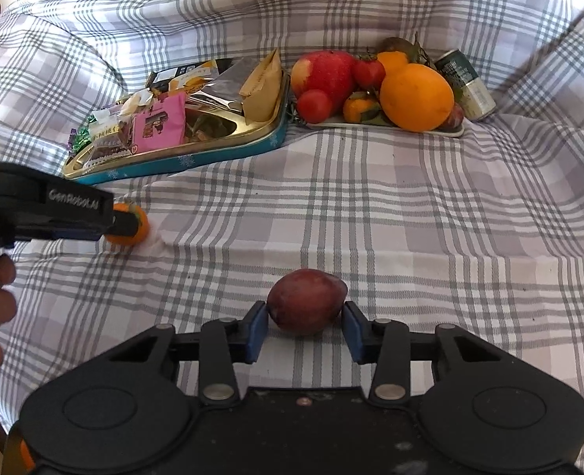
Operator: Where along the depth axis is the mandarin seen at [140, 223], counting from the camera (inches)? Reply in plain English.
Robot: Approximately 8 in.
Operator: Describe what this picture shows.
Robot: A black gripper has its jaws around a dark red, round item on a grey and white plaid cloth, with a tray of packets and a group of fruit behind it and another black device beside a small orange fruit on the left.
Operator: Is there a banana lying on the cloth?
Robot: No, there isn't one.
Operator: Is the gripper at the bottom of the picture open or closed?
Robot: It is partly open, with its two jaws apart on either side of a dark red, round item.
